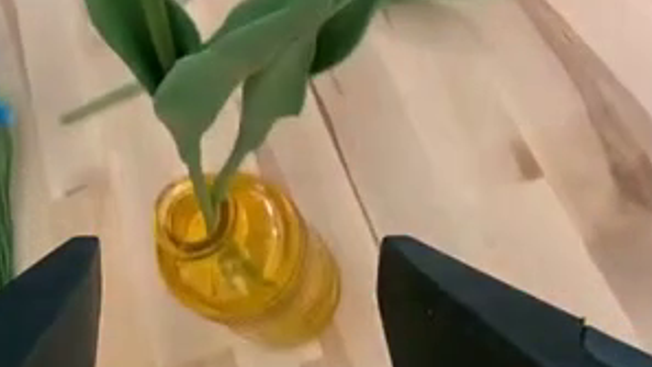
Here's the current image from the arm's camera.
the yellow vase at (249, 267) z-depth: 28.2 centimeters
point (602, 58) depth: 38.8 centimeters
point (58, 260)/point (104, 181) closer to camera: point (58, 260)
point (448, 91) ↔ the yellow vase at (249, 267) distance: 17.0 centimeters
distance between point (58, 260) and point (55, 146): 37.6 centimeters
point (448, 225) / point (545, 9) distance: 12.9 centimeters
